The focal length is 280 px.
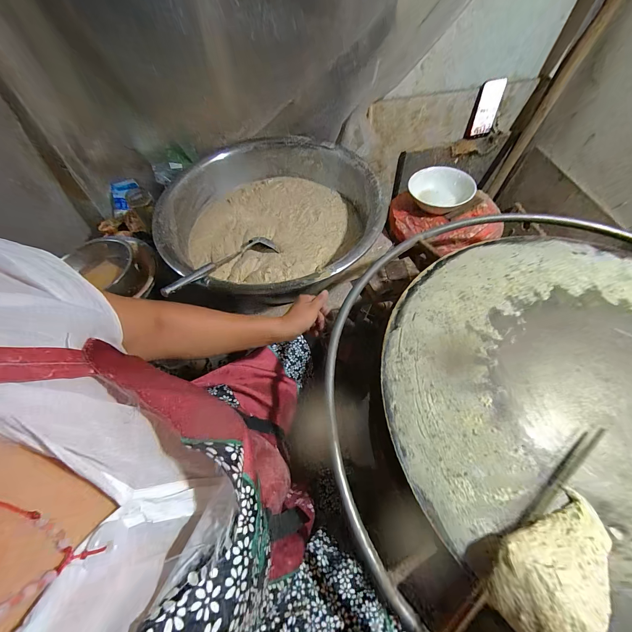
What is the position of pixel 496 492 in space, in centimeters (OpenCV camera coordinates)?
(23.6, 23.0, 36.2)

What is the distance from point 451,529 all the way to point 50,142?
133.6cm

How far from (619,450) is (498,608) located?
265mm

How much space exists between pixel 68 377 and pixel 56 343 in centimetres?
2.5

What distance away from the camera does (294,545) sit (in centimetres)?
42.6

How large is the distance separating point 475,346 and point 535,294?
0.551 feet

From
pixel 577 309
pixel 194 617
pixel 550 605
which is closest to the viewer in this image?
pixel 194 617

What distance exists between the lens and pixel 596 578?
0.288 metres

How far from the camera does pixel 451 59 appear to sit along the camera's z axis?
31.60 inches

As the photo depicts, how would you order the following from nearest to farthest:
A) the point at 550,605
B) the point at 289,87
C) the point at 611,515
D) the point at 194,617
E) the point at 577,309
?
1. the point at 194,617
2. the point at 550,605
3. the point at 611,515
4. the point at 577,309
5. the point at 289,87

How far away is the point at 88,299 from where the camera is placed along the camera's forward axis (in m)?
0.237

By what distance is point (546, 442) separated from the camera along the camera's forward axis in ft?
1.261

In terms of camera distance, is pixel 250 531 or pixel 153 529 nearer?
pixel 153 529

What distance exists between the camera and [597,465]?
366 millimetres

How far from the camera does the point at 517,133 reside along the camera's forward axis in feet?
3.229

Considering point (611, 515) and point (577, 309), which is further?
point (577, 309)

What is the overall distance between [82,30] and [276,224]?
2.051 ft

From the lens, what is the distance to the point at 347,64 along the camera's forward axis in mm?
741

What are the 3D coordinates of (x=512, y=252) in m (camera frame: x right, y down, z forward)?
(0.398, -0.128, 0.562)

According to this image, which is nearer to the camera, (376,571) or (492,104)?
(376,571)

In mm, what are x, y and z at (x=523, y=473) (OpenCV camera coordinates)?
(276, 210, 368)

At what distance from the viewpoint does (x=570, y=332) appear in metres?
0.460

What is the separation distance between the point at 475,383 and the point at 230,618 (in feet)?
1.323
